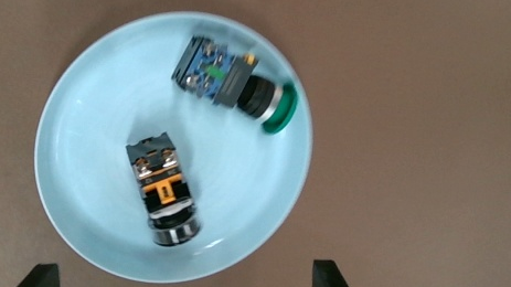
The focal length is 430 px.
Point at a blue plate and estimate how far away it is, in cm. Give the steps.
Pixel: (115, 98)
Edges: (73, 248), (274, 47)
Size in pixels = sqrt((274 - 73)**2 + (248 - 47)**2) = 284 px
True size ~ 18.6 cm
Depth = focal length * true size / size in pixels = 430 * 18.6 / 284 = 28.2 cm
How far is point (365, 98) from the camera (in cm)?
33.7
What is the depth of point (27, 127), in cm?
26.7
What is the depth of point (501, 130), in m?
0.388
